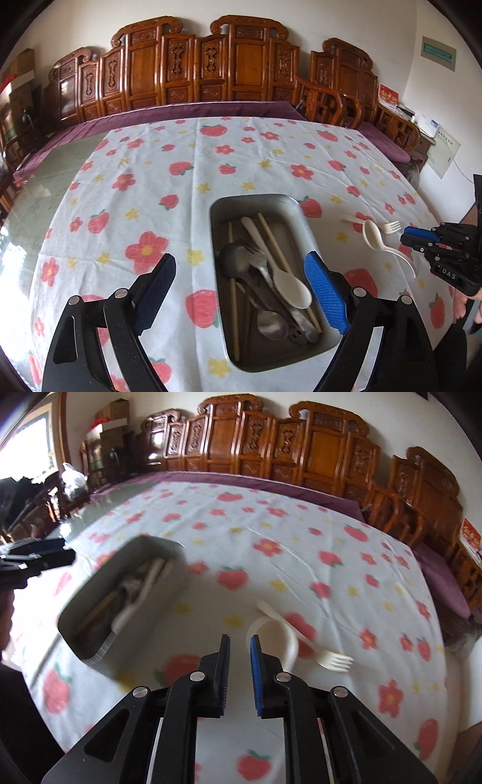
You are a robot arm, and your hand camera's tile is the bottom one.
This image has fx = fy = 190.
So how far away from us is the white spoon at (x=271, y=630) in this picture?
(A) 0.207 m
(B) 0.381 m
A
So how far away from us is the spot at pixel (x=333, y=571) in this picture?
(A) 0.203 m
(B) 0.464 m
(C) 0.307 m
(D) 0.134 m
C
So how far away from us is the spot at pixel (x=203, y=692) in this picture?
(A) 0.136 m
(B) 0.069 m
B
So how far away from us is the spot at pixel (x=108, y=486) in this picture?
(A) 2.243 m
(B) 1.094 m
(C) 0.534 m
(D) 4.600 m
B
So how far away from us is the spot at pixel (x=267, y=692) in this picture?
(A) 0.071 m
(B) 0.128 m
A
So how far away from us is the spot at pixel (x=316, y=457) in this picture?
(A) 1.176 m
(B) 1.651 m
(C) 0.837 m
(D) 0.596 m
C
